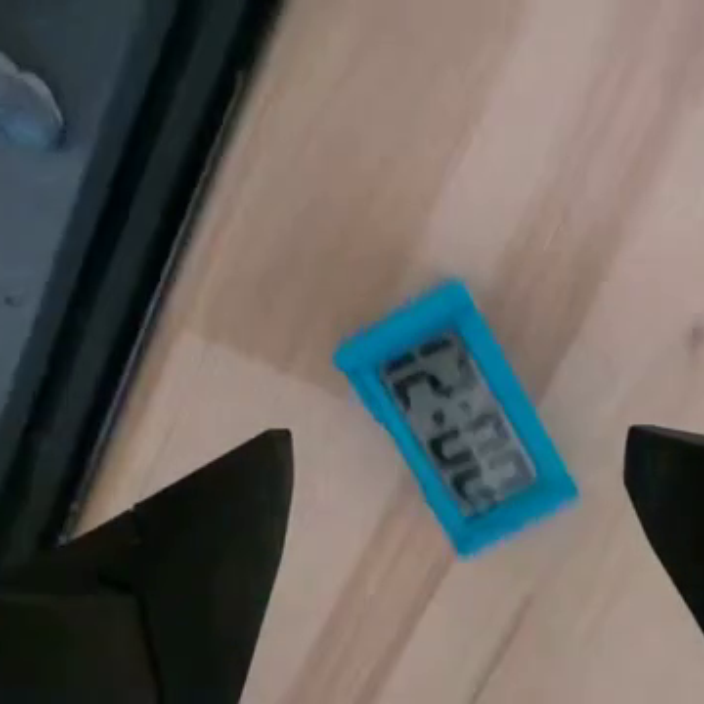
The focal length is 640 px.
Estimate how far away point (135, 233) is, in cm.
14.8
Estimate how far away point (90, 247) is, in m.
0.149
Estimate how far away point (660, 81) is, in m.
0.148
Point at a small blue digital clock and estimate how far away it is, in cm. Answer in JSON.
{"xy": [460, 415], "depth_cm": 15.3}
